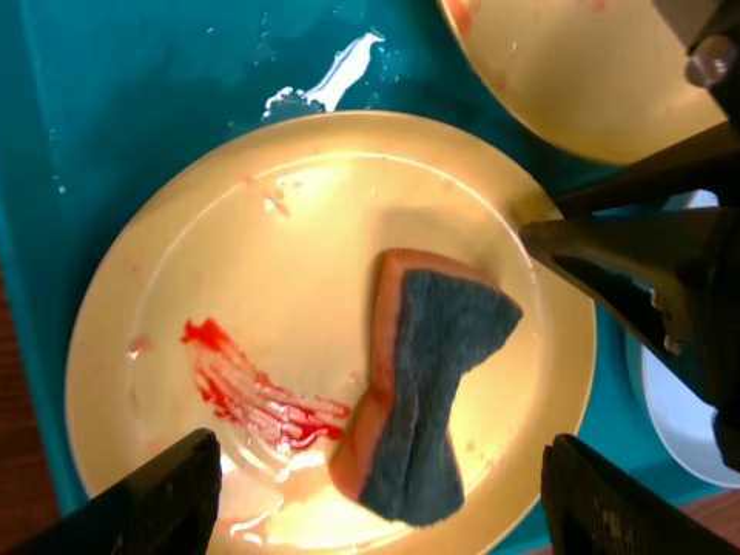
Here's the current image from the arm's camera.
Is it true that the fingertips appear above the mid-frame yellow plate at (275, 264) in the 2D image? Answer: no
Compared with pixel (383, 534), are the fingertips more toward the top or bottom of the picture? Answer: top
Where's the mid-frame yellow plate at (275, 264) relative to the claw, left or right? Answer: left
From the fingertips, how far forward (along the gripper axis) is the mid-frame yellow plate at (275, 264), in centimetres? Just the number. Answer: 8.8
